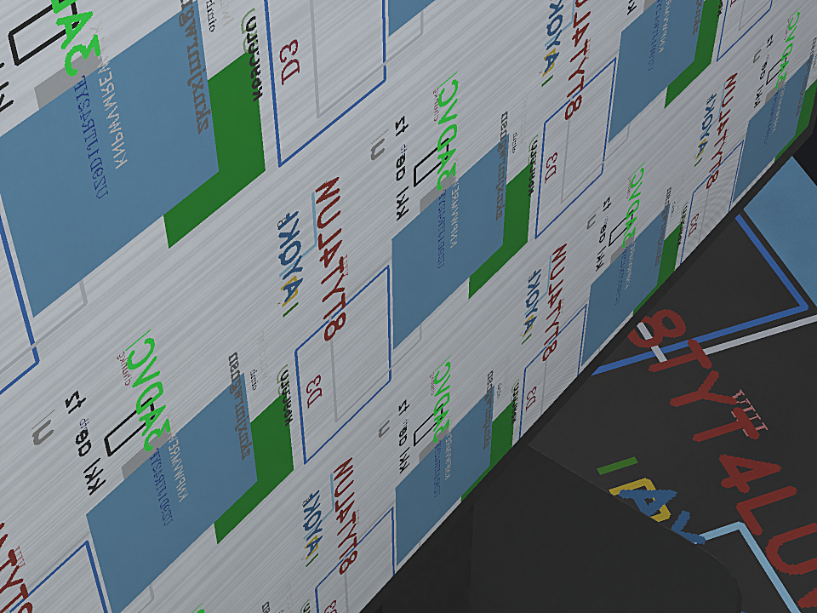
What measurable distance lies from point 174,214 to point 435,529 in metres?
0.240

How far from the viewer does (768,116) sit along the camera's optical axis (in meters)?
0.628

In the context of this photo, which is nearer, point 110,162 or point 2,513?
point 110,162

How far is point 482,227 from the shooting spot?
45.5cm

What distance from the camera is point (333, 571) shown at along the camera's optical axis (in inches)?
19.07

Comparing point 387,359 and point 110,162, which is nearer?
point 110,162

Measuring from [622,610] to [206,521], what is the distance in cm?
28.3

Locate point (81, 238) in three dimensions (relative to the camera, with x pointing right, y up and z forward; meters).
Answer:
(-0.063, 0.013, 0.305)

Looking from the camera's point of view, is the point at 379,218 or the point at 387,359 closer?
the point at 379,218

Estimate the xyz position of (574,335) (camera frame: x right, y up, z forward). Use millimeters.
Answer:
(59, -10, 563)

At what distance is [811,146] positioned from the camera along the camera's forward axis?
7.231ft

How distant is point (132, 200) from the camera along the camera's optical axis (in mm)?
313

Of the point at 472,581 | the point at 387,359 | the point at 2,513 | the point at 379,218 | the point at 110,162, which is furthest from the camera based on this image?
the point at 472,581

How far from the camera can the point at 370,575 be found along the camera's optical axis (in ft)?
1.677

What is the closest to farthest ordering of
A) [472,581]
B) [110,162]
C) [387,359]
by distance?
[110,162], [387,359], [472,581]

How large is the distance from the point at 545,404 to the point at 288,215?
229mm

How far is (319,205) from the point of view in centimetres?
37.4

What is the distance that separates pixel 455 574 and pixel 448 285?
0.191 m

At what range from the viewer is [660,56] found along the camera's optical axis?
50.5cm

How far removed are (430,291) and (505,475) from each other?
0.253 meters

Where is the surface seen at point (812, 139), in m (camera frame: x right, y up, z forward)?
(0.567, 0.235, 2.214)

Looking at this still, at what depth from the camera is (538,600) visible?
2.107ft

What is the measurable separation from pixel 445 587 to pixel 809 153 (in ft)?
5.598
